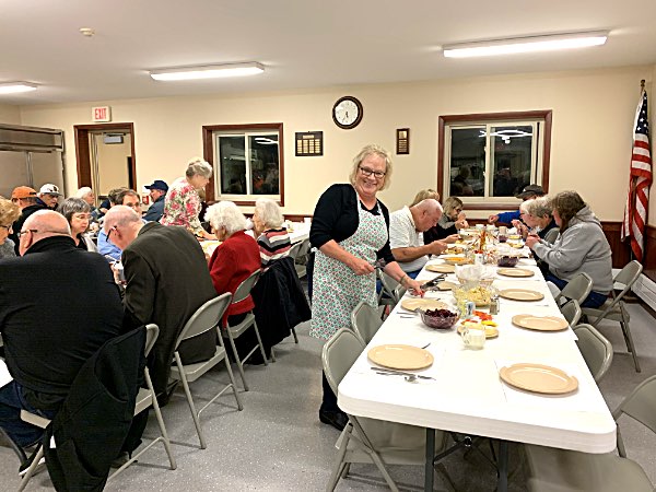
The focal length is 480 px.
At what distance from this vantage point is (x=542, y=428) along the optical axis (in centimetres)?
131

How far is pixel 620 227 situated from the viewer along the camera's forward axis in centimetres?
575

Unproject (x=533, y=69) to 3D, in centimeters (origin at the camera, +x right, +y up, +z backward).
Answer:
(236, 204, -556)

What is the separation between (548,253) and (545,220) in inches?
39.0

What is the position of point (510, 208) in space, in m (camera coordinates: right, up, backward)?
(2.34, 0.48, -6.19)

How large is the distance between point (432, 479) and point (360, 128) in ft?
17.7

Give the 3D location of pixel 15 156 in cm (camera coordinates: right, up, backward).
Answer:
(-466, 133, -720)

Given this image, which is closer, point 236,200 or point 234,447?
point 234,447

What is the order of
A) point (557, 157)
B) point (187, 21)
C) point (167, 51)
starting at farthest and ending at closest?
point (557, 157) > point (167, 51) > point (187, 21)

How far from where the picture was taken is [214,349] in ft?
9.30

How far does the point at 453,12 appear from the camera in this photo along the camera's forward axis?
3.58m

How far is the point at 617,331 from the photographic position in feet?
14.7

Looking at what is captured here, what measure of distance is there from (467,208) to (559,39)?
2490 mm

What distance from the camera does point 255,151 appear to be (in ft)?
23.7

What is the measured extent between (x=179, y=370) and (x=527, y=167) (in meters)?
5.22

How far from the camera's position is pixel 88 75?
18.5 feet

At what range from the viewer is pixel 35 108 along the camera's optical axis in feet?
25.8

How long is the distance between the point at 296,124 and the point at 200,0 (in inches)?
136

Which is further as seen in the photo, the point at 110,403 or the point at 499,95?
the point at 499,95

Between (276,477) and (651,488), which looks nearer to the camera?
(651,488)

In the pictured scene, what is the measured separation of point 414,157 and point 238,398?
427 centimetres

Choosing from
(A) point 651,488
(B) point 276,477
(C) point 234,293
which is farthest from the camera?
(C) point 234,293

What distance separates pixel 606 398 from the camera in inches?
124
